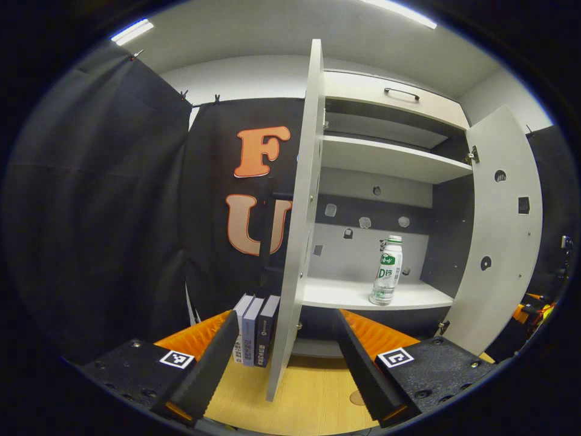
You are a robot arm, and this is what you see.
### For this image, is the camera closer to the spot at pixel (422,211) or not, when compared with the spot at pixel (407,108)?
no

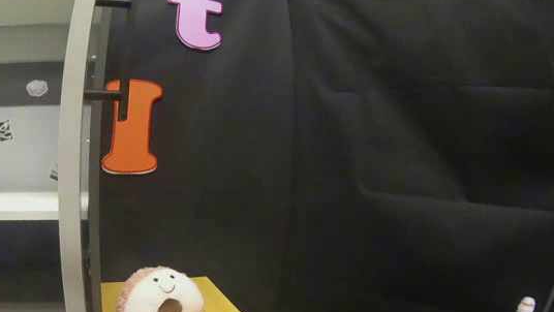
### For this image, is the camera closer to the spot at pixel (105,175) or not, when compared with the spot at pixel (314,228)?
yes

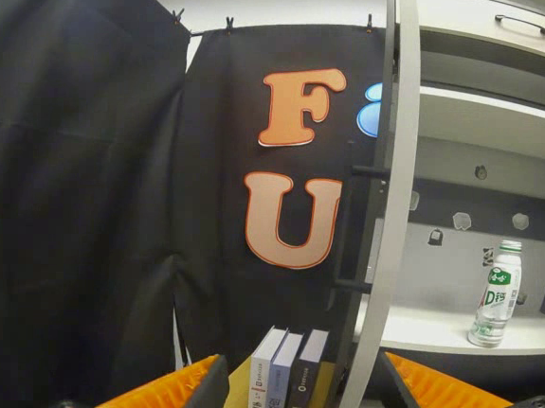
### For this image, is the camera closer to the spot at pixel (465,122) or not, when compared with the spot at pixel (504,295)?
no

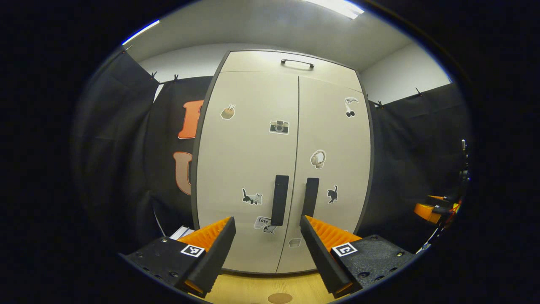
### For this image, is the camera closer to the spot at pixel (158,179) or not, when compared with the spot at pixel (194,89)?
yes

